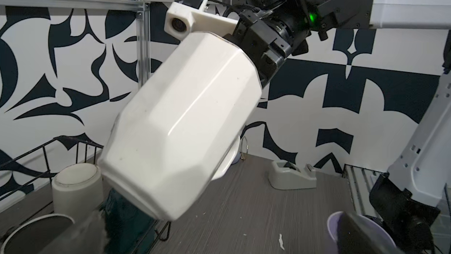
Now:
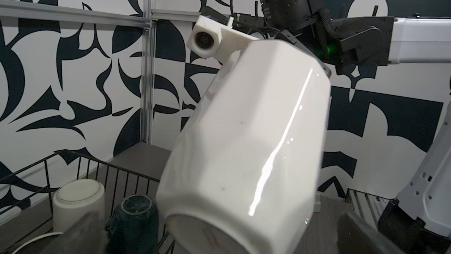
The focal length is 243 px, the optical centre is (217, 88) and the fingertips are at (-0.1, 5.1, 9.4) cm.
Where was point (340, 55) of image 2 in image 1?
[320, 20]
